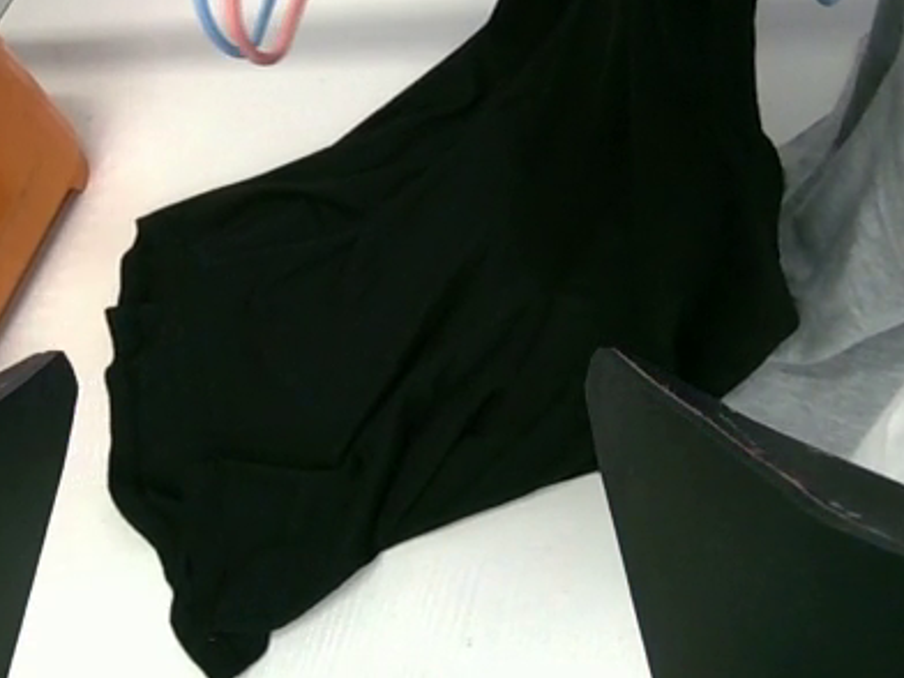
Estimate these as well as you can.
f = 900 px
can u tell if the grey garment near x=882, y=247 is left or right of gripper Right, as far as I can tell.
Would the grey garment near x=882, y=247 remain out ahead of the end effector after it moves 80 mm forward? yes
